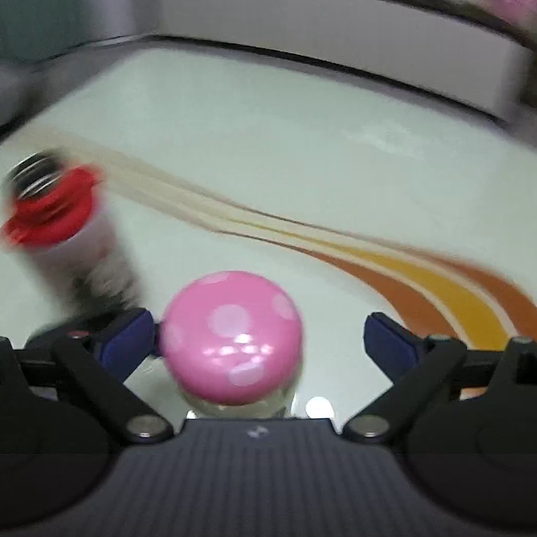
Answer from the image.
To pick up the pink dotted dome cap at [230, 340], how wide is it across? roughly 0.060 m
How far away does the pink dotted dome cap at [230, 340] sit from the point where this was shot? roughly 0.147 m
